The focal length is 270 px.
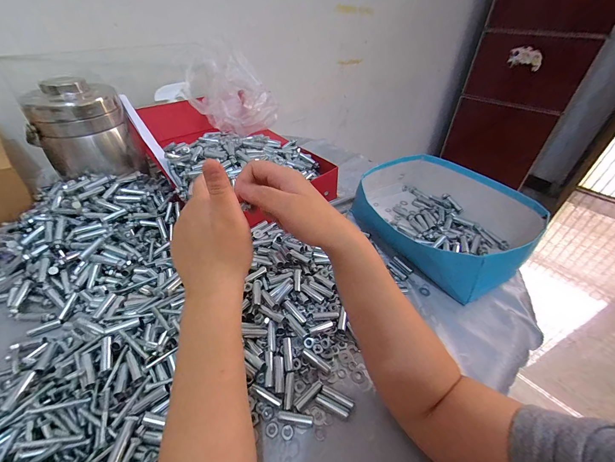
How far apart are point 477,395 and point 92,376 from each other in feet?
1.318

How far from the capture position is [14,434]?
265 millimetres

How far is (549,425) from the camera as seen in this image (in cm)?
20.4

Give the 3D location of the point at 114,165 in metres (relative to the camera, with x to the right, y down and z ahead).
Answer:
(-0.397, -0.135, 0.551)

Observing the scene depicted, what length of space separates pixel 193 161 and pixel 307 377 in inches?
16.51

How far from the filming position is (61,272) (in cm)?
42.0

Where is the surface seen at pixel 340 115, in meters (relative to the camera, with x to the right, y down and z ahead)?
(0.152, -0.532, 1.235)

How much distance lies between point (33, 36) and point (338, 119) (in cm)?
99.1

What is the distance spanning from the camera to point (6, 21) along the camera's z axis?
1.629ft

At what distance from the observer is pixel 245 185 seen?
0.247m

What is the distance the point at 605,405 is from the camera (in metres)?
1.006

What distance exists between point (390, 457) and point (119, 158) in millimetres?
672

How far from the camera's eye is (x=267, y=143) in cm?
62.2

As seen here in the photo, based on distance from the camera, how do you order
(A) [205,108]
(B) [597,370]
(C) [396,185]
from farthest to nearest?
(B) [597,370] → (C) [396,185] → (A) [205,108]

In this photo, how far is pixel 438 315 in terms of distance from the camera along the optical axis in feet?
1.308

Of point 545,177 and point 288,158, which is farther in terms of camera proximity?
point 545,177

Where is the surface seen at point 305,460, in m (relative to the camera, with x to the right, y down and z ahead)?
(-0.002, 0.234, 0.273)

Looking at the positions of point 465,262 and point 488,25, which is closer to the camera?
point 465,262

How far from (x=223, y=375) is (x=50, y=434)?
23.3 cm

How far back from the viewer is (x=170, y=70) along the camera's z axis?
66.9 centimetres

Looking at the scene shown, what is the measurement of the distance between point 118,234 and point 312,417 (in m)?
0.419

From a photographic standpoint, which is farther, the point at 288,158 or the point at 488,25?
the point at 488,25

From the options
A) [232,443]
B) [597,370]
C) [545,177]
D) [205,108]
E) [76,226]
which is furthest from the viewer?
[545,177]
